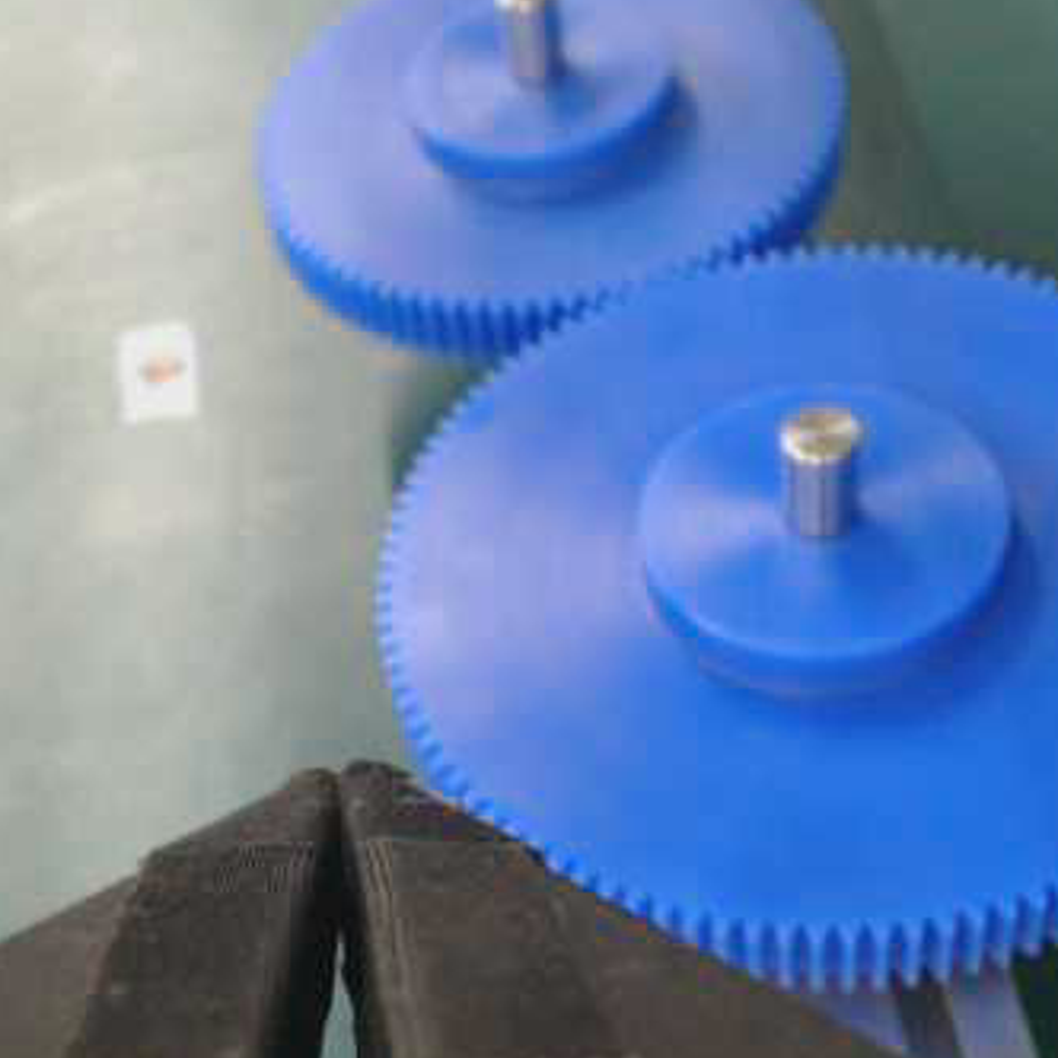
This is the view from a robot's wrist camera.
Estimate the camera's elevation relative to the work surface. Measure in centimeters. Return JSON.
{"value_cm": 31.5}
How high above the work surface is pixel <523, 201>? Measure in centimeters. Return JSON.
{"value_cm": 5.2}
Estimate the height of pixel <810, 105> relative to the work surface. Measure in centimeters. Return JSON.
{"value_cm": 5.1}
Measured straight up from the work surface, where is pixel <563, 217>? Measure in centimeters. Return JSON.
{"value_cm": 5.1}
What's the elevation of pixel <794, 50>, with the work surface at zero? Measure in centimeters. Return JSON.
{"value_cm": 5.2}
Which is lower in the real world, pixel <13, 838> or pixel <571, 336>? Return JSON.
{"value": "pixel <13, 838>"}
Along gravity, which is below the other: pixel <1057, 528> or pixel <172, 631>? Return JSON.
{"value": "pixel <172, 631>"}
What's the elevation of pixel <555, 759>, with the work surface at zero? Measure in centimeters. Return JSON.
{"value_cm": 4.7}
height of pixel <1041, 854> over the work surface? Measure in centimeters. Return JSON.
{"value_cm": 4.9}
